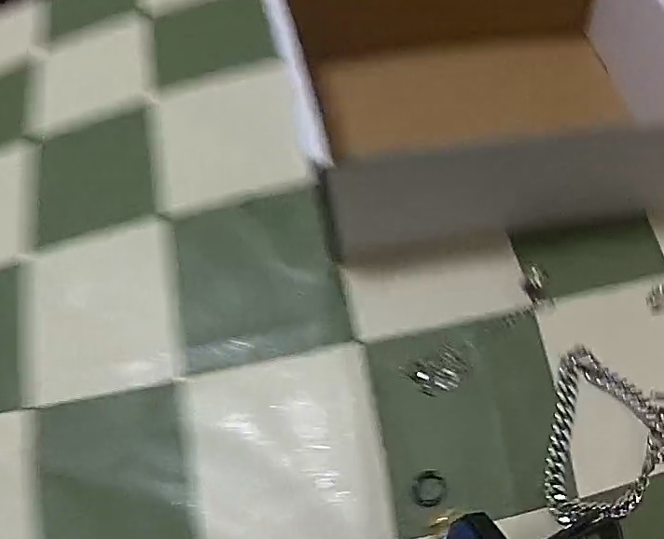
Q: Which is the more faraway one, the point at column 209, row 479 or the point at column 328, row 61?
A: the point at column 328, row 61
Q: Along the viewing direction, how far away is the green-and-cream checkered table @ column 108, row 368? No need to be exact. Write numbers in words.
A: two hundred thirty-four millimetres
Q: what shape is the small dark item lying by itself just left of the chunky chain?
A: A round ring.
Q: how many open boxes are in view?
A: Just one.
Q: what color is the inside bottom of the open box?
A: It's brown.
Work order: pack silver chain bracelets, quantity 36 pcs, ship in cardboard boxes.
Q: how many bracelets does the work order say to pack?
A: 36 pcs
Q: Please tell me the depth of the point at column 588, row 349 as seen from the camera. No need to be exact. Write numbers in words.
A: two hundred twenty-four millimetres
